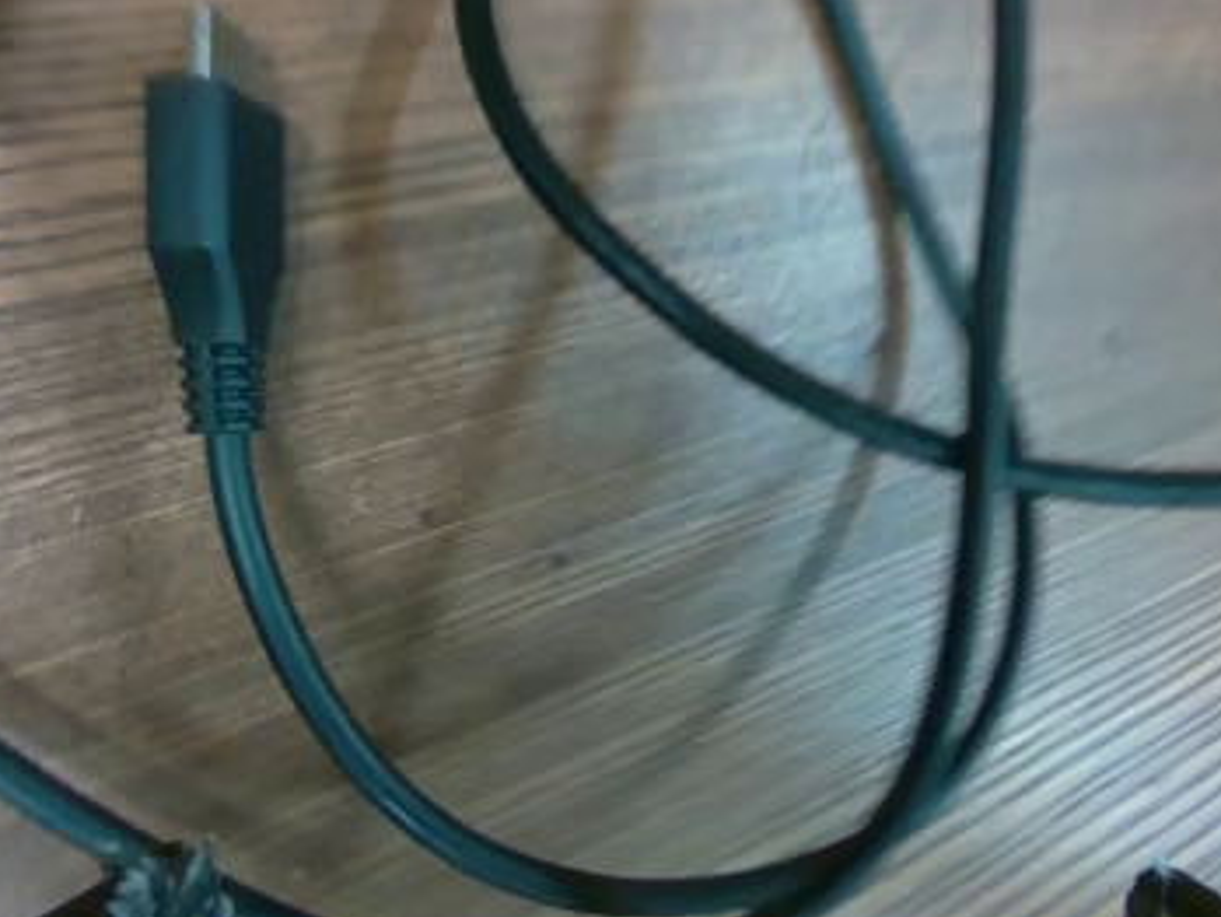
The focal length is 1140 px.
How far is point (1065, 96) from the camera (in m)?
0.237
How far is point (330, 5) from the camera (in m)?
0.157
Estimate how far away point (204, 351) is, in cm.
14.3
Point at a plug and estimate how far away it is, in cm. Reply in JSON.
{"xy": [215, 138], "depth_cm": 13.6}
